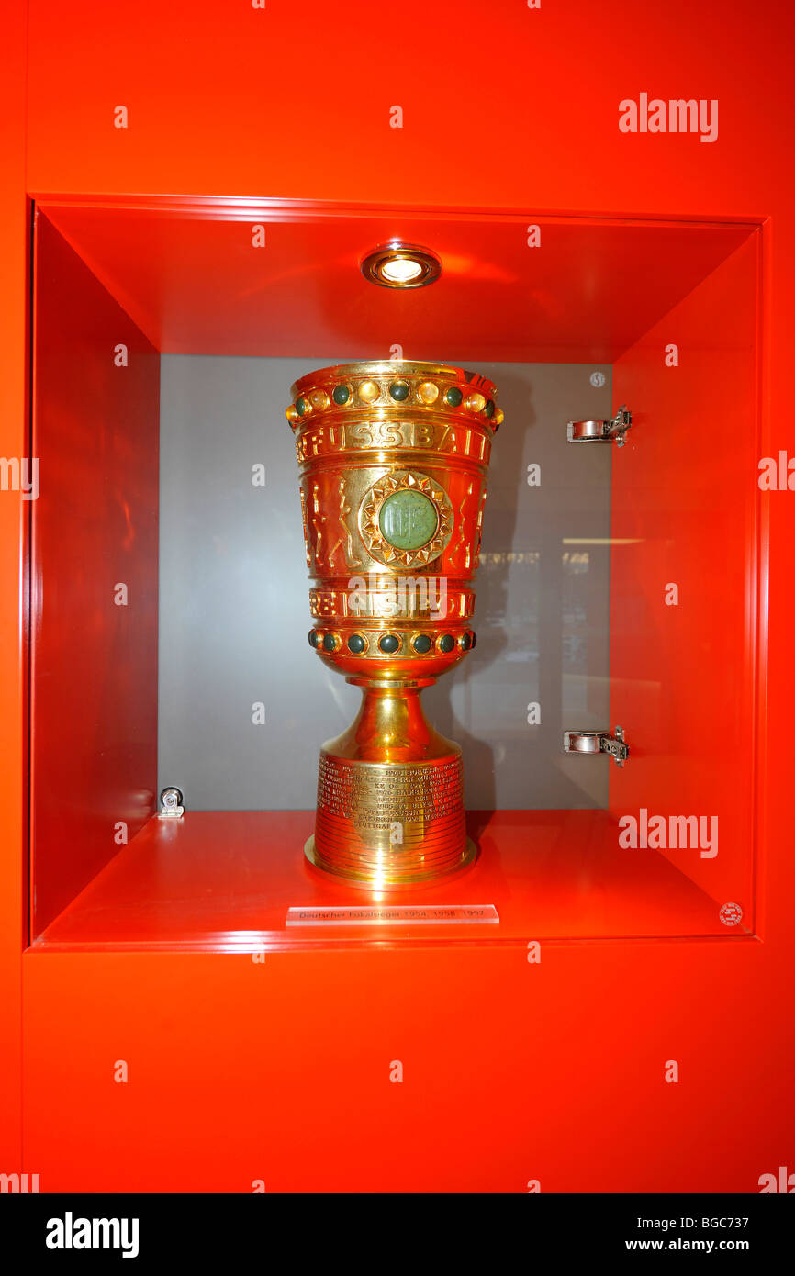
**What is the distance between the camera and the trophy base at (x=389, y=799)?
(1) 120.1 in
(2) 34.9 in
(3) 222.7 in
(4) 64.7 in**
2

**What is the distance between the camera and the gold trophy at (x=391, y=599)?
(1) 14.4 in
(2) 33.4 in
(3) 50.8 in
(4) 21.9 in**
2

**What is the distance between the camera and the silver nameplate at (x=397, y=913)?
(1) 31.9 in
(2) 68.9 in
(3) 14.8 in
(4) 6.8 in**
1

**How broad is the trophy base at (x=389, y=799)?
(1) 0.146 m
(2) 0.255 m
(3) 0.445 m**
1

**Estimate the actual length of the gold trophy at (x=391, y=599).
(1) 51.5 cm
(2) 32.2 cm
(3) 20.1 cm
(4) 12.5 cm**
1

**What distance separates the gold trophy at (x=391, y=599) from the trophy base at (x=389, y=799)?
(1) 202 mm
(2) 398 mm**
1

